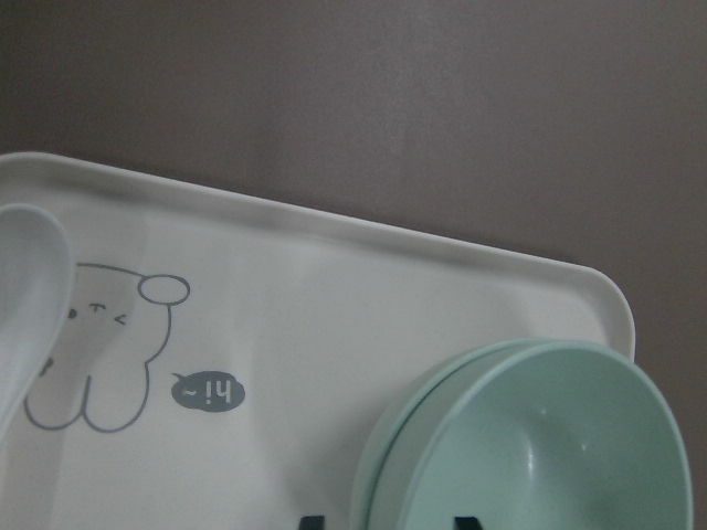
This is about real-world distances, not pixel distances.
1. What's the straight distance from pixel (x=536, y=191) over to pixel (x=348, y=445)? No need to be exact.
157 millimeters.
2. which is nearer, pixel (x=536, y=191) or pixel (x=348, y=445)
Pixel (x=348, y=445).
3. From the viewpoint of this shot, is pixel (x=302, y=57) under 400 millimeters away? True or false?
True.
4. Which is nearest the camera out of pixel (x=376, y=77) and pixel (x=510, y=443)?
Pixel (x=510, y=443).
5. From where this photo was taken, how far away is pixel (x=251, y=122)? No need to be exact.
222 millimeters.
